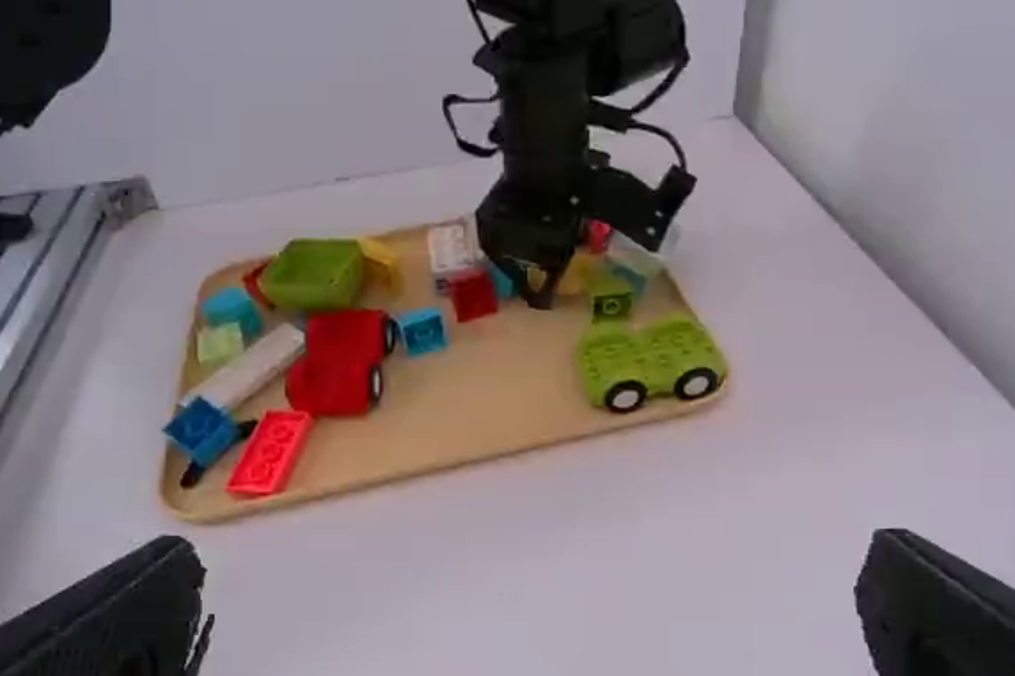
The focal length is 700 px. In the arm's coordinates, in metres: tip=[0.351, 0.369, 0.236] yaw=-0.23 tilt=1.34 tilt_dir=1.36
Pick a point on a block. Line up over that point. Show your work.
Block: pixel (261, 472)
Where the gripper would land: below the image
Offset right in the image ≈ -0.185 m
Offset up in the image ≈ 0.221 m
Image right, in the arm's axes = (cos(yaw), sin(yaw)) = (cos(-0.23), sin(-0.23)) = (0.974, -0.228)
Image up, in the arm's axes = (-sin(yaw), cos(yaw)) = (0.228, 0.974)
Move = offset right × image right + offset up × image up = -0.185 × (0.974, -0.228) + 0.221 × (0.228, 0.974) = (-0.130, 0.257) m
Goal = tip + move = (0.351, 0.369) + (-0.130, 0.257) = (0.221, 0.626) m
Distance to move = √((-0.130)² + 0.257²) = 0.288 m
Lined up to begin with (within 0.02 m)? 0.288 ≥ 0.02, so no
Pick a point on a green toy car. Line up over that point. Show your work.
Green toy car: pixel (671, 357)
Where the gripper would land: below the image
Offset right in the image ≈ 0.078 m
Offset up in the image ≈ 0.291 m
Image right, in the arm's axes = (cos(yaw), sin(yaw)) = (cos(-0.23), sin(-0.23)) = (0.974, -0.228)
Image up, in the arm's axes = (-sin(yaw), cos(yaw)) = (0.228, 0.974)
Move = offset right × image right + offset up × image up = 0.078 × (0.974, -0.228) + 0.291 × (0.228, 0.974) = (0.142, 0.266) m
Goal = tip + move = (0.351, 0.369) + (0.142, 0.266) = (0.493, 0.635) m
Distance to move = √(0.142² + 0.266²) = 0.302 m
Lined up to begin with (within 0.02 m)? 0.302 ≥ 0.02, so no
